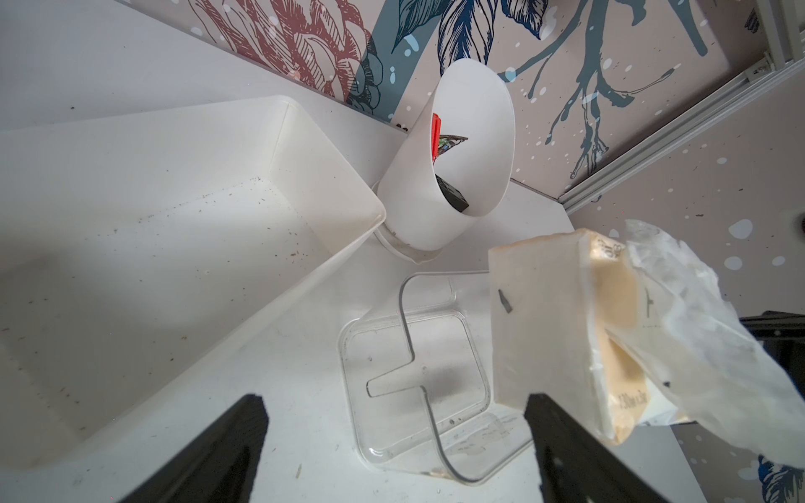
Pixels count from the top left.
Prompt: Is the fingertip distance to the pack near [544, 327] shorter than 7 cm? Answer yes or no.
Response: No

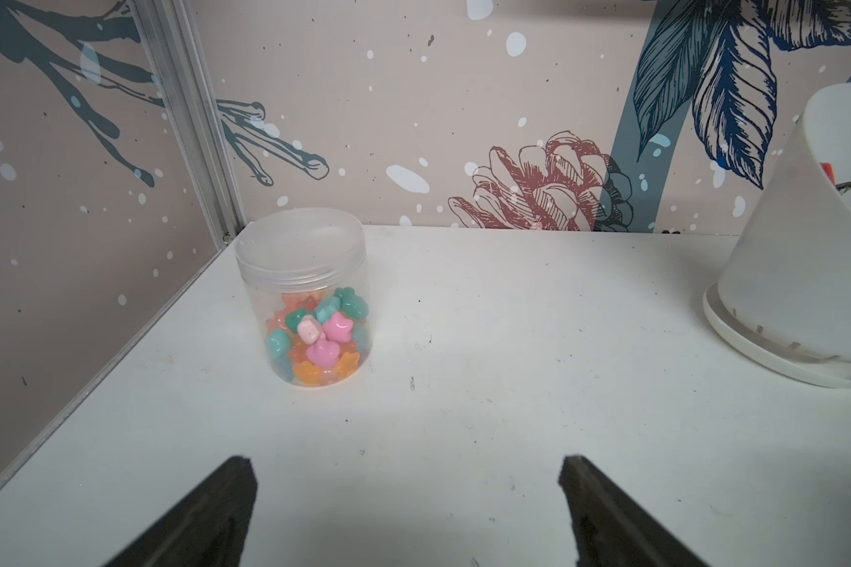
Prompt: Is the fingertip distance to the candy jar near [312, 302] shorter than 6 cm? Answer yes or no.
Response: No

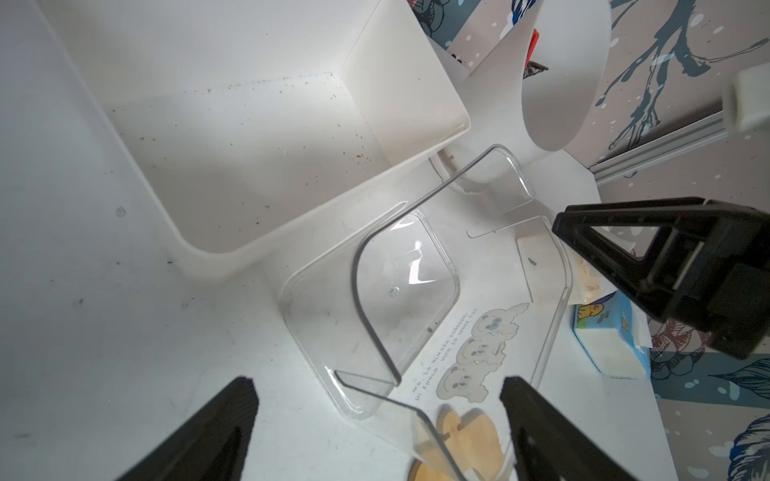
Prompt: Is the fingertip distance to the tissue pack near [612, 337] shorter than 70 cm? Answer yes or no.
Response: Yes

